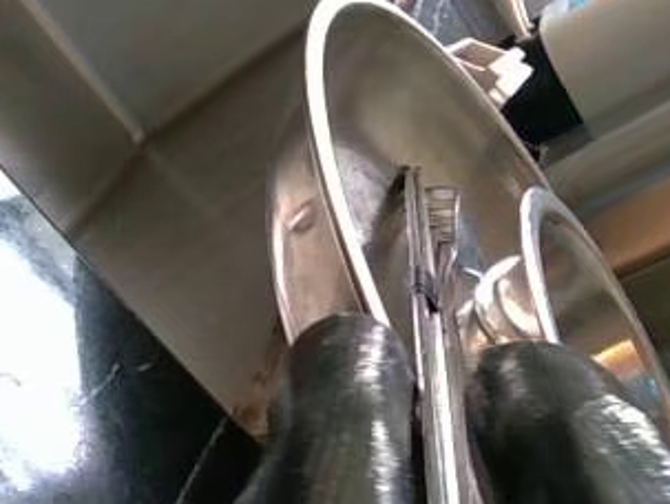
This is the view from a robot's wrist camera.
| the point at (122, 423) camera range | 10.5 cm |
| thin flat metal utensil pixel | (430, 284) |
